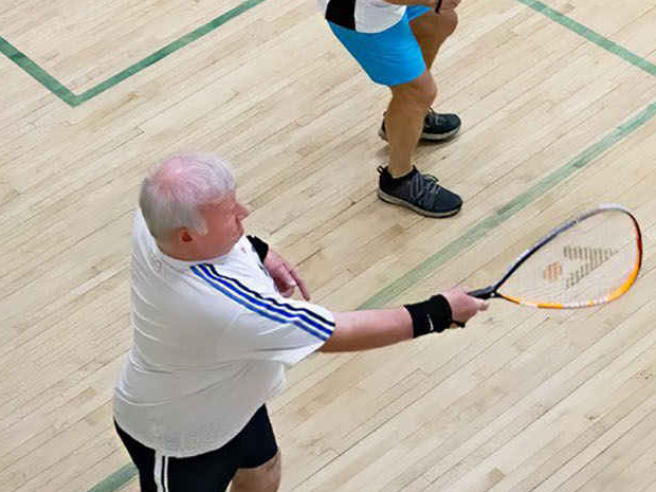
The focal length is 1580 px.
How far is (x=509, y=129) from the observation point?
15.5ft

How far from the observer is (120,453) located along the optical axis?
388 cm

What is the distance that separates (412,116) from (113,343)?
3.31 feet

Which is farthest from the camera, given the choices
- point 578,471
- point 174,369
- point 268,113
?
point 268,113

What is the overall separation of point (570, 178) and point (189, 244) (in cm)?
211

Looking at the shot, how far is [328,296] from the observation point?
4260 millimetres

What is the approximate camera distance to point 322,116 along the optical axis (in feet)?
15.8

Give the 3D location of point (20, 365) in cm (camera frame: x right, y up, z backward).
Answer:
(-80, -31, -409)

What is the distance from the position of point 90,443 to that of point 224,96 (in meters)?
1.41

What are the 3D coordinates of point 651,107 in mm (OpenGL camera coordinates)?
(965, 417, -4785)

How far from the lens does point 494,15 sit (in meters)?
5.16

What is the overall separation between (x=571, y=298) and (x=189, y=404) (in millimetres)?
1092

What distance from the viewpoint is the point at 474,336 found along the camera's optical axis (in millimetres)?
4119

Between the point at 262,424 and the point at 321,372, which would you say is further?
the point at 321,372

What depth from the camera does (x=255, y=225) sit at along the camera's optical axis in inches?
175

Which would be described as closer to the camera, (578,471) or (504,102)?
(578,471)

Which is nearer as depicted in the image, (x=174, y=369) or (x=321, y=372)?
(x=174, y=369)

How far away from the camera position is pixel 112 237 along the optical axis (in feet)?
14.6

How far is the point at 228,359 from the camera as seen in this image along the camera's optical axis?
9.33ft

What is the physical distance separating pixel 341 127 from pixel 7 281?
1.13 meters

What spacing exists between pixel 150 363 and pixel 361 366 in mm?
1191

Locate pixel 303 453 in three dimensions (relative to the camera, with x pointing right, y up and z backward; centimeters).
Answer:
(-6, -50, -384)

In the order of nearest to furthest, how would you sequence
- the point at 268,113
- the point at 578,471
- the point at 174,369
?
the point at 174,369
the point at 578,471
the point at 268,113
